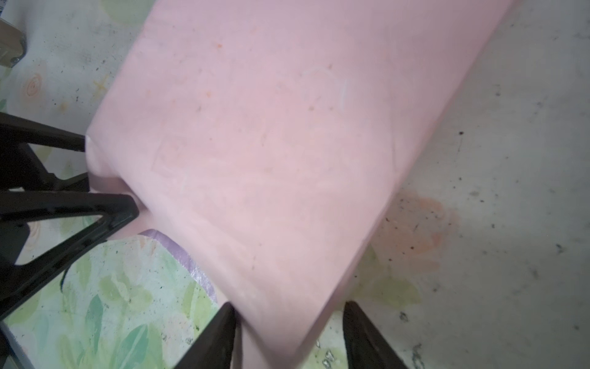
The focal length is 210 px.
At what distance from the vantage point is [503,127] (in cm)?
12.0

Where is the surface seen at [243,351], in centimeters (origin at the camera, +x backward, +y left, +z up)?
(-8.4, 1.9, -5.9)

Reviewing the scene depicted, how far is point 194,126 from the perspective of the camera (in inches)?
3.34

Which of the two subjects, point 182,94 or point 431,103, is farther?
point 182,94

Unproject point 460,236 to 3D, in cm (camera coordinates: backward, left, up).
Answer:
(-12.0, -9.9, -2.2)

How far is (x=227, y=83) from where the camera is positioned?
0.083 m

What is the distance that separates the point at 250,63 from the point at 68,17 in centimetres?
36.8

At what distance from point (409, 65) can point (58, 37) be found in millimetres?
423

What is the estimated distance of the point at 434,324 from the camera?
0.118 metres

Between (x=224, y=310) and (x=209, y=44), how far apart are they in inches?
4.14

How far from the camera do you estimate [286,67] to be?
76 millimetres

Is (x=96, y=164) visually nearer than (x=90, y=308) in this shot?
Yes

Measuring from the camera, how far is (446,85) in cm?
6.1

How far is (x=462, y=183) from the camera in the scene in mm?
122

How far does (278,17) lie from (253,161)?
5.4 cm

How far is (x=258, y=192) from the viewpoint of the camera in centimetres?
7.3

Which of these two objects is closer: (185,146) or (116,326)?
(185,146)

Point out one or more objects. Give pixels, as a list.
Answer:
- lilac strip (179,252)
